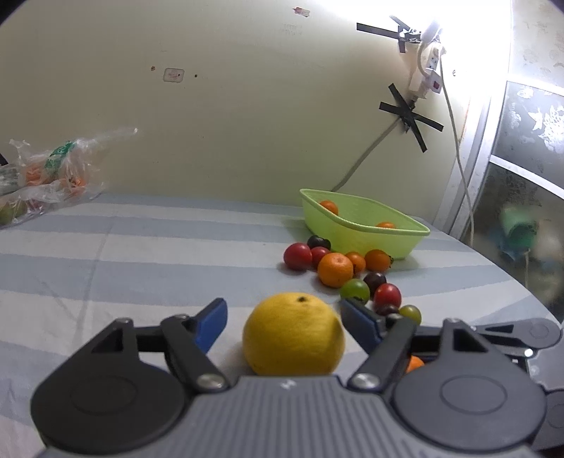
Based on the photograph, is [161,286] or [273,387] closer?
[273,387]

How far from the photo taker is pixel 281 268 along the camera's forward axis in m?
0.295

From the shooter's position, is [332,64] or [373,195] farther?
[373,195]

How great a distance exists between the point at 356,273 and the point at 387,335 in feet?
0.712

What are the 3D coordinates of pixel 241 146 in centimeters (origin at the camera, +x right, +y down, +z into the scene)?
(-8.7, -17.9, 45.8)

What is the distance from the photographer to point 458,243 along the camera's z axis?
1.814 ft

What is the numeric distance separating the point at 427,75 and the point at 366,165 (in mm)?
263

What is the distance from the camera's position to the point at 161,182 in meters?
0.434

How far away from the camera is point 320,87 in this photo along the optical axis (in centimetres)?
44.7

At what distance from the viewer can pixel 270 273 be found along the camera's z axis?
11.12 inches

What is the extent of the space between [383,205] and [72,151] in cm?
57.2

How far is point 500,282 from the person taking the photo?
0.388 meters

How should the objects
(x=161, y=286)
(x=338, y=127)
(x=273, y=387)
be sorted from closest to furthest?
(x=273, y=387) → (x=161, y=286) → (x=338, y=127)

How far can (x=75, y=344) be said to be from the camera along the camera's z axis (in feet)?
0.436

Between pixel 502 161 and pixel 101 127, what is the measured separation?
3.182ft

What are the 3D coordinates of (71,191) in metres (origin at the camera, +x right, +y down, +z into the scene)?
(-0.353, -0.083, 0.313)

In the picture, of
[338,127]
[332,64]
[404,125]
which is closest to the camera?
[332,64]

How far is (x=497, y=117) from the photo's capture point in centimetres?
52.5

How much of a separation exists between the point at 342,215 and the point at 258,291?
0.292 meters

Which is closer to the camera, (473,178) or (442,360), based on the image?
(442,360)

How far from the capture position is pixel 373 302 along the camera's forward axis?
0.252 m

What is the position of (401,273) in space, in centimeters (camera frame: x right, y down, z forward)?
(16.0, 4.3, 34.5)

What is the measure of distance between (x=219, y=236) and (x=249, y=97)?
0.265 meters
